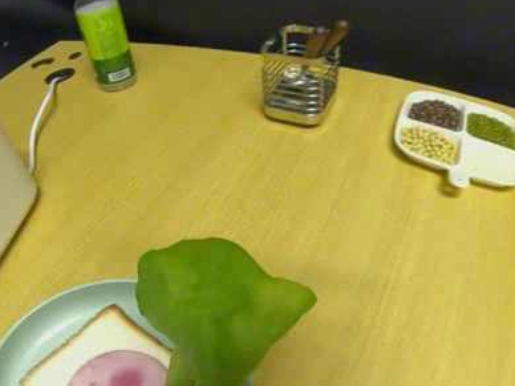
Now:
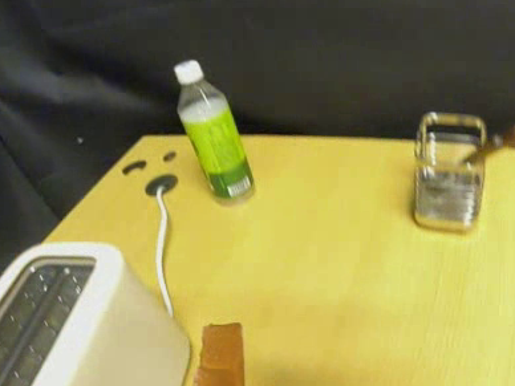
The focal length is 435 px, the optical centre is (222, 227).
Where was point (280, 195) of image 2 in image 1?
[155, 87]
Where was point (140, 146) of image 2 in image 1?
[53, 48]
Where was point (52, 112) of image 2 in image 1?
out of view
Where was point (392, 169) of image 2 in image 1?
[261, 78]
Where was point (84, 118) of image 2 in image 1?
[12, 24]
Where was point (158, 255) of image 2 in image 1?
[35, 125]
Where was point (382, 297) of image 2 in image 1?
[209, 169]
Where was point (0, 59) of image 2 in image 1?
out of view
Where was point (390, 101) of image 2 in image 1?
[276, 22]
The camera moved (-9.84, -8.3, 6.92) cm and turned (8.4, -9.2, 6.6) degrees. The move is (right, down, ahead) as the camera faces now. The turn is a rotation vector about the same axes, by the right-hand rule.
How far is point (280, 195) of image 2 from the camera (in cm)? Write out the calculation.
Match in image 1: (155, 87)
Lens distortion: too large to triangulate
Depth ~ 57.5 cm
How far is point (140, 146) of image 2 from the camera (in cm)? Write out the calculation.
Match in image 1: (53, 48)
Lens distortion: too large to triangulate
Depth ~ 84.4 cm
